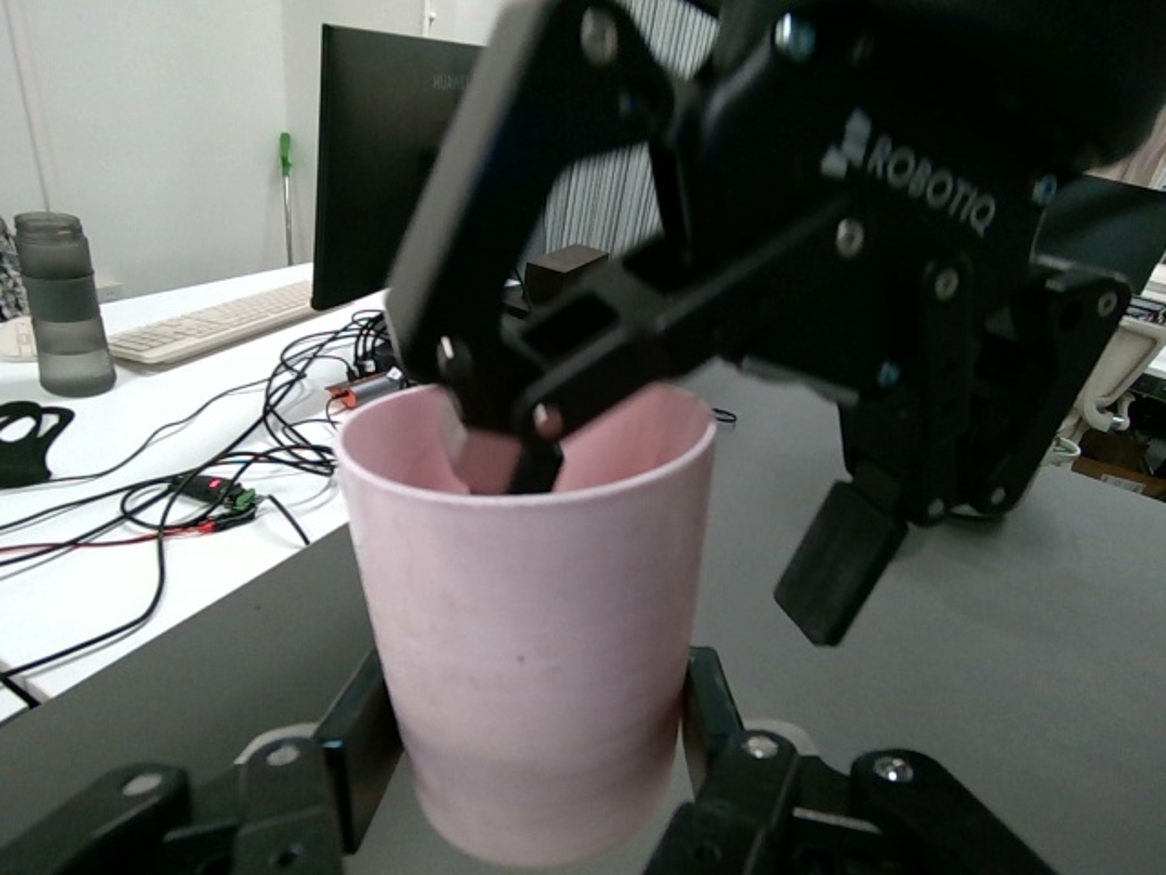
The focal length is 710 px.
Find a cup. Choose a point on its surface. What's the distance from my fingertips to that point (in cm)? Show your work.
Where the fingertips would meet: pixel (544, 712), depth ≈ 16.4 cm
Cup: pixel (532, 615), depth ≈ 10.3 cm
Forward = object depth − fingertip depth = 10.3 − 16.4 = -6.1 cm
Right of the fingertips ≈ 0.2 cm
Down from the fingertips ≈ -3.7 cm
Straight-line distance = √(forward² + right² + down²) = √((-6.1)² + 0.2² + (-3.7)²) = 7.1 cm
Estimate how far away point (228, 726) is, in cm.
52.0
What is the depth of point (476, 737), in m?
0.117
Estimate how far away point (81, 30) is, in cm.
185.1
